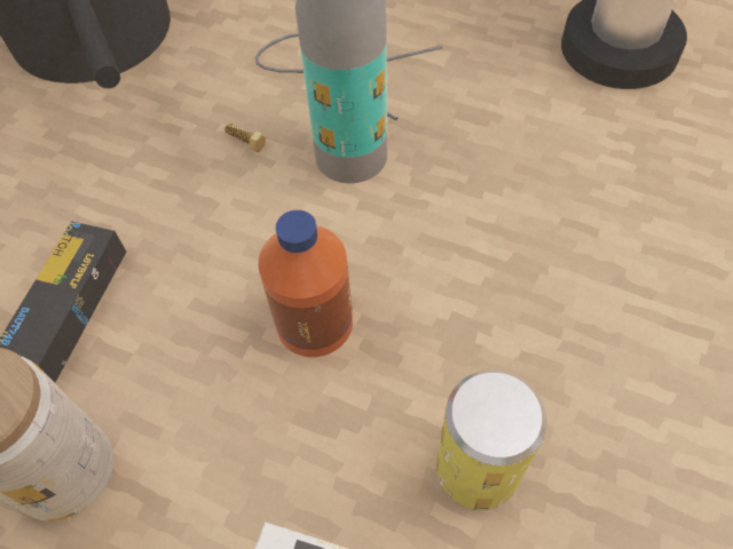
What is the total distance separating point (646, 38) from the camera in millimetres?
757

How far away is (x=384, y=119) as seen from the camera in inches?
26.78

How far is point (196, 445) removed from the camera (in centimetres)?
58.3

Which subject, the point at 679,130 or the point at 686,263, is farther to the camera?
the point at 679,130

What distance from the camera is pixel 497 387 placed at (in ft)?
1.547

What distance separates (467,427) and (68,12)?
23.56 inches

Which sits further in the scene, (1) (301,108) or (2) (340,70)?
(1) (301,108)

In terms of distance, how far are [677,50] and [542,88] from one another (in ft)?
0.480

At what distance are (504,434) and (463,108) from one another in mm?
432

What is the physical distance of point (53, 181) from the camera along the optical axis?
2.425ft

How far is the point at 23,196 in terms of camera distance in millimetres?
730

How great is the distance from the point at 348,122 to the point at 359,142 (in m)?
0.029

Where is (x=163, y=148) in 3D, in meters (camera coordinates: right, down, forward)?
(-0.218, -0.136, 0.759)

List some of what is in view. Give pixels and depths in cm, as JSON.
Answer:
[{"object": "bottle", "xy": [307, 285], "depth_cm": 53.2}, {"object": "box", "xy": [64, 297], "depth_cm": 61.9}, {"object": "bolt", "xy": [246, 136], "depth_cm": 74.7}, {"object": "can", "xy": [489, 438], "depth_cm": 45.3}]

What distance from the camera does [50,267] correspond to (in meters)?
0.637

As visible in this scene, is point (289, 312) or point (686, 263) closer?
point (289, 312)

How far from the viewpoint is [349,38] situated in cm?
57.2

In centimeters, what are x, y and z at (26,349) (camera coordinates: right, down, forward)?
(-28.5, 6.3, 59.3)
